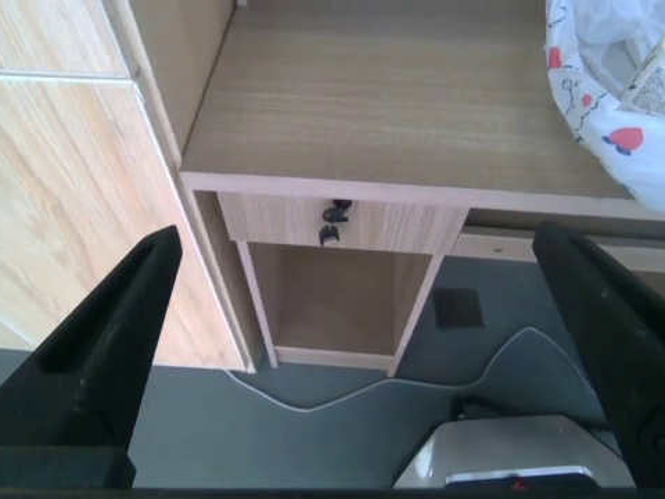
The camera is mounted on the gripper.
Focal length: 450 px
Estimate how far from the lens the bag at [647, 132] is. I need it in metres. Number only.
0.414

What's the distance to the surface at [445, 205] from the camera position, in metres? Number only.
0.529

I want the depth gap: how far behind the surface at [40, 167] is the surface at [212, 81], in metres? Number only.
0.078

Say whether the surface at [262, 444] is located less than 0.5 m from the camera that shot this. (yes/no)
No

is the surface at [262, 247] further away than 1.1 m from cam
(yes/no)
No

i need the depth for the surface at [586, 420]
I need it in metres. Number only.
1.063

